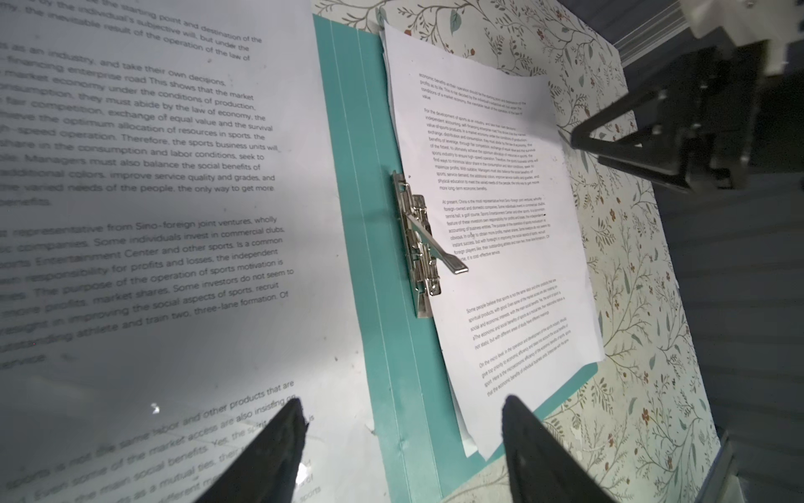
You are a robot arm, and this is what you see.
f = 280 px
How far do the arm's fingertips sit from the metal clip @ (x=419, y=244) in cm? Leave out the unit. 12
